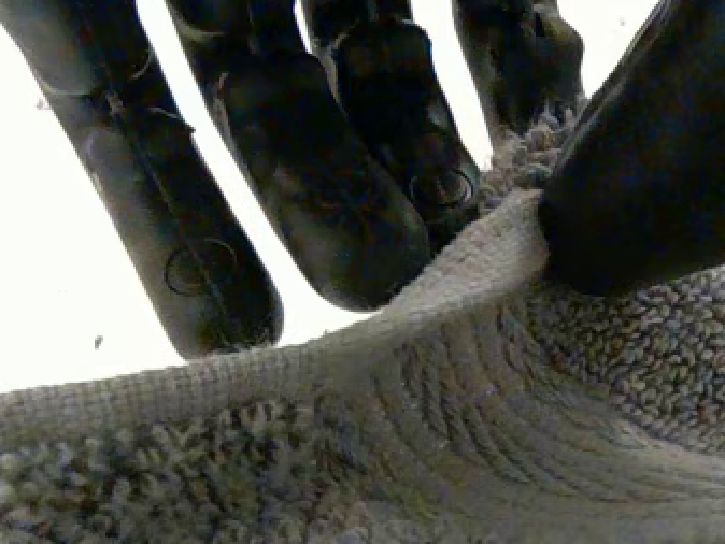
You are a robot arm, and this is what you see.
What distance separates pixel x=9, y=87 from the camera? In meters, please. The depth is 0.453 meters.
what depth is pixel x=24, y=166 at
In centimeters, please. Pixel x=24, y=166 sits about 45.1 centimeters away.
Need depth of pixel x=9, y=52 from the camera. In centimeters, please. 45.4 centimeters, roughly.
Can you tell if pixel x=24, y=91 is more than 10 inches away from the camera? yes
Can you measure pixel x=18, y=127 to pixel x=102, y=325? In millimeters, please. My estimate is 105 millimeters.
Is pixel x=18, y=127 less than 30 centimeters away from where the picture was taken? no
